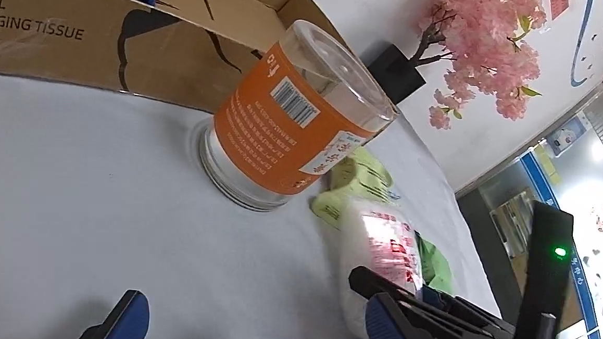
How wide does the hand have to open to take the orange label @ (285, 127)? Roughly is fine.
8 cm
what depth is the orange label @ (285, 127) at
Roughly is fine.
17 cm
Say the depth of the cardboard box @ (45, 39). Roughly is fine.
14 cm
